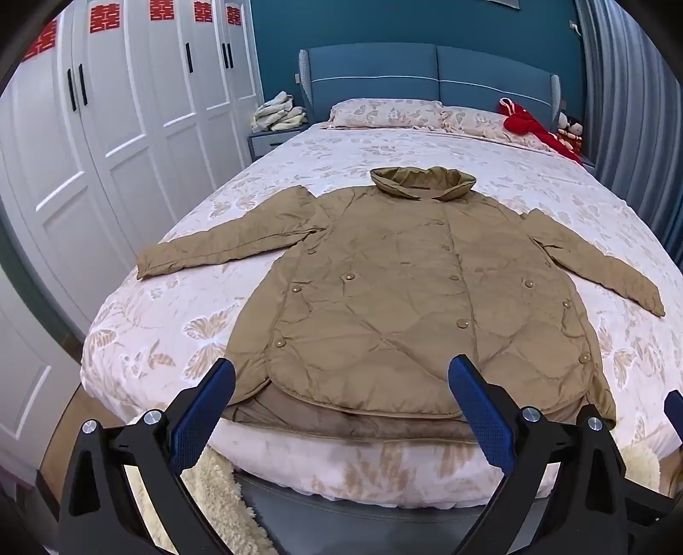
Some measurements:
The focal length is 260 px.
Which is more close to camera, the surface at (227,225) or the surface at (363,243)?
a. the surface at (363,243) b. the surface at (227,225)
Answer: a
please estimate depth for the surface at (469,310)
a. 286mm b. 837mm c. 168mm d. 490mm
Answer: a
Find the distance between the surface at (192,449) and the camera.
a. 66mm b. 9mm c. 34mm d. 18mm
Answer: a
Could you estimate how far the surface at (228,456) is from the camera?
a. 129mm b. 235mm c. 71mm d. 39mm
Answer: b
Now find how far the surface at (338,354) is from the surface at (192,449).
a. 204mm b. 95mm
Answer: a
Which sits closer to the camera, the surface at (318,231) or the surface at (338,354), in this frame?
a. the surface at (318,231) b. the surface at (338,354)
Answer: b
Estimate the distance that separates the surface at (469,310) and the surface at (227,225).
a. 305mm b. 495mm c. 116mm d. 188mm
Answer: b
